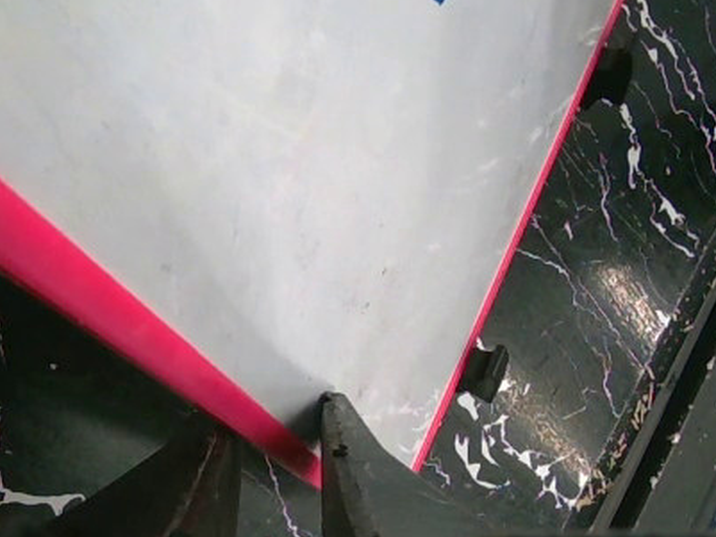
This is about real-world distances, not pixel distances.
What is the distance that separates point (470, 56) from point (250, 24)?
0.289 feet

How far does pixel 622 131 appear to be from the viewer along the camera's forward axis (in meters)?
0.362

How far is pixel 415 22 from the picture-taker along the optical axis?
0.425 feet

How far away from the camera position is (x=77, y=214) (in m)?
0.067

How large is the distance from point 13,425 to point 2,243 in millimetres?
155

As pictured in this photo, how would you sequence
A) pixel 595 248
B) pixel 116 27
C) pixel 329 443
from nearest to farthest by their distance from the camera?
pixel 116 27, pixel 329 443, pixel 595 248

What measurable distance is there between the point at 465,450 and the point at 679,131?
217 millimetres

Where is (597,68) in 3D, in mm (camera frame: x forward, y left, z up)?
(341, -110, 92)

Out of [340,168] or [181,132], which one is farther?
[340,168]

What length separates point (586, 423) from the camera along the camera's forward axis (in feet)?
1.111

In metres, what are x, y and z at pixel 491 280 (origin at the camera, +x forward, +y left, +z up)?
(0.271, -0.050, -0.005)

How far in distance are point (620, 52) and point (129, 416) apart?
285mm

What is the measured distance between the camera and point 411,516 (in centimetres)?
8.2

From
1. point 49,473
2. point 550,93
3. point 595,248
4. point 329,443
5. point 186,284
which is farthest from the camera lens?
point 595,248

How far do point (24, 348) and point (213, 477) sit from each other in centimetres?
12.7

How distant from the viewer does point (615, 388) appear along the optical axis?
0.352 meters

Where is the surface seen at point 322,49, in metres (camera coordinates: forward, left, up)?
(0.103, 0.005, 0.032)

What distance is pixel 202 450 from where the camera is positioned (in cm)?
10.3

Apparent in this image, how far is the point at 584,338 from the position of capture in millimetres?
340

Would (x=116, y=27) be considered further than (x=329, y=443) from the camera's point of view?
No

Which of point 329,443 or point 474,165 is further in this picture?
point 474,165

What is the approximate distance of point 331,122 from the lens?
0.368ft

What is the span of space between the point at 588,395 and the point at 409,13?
0.851 ft
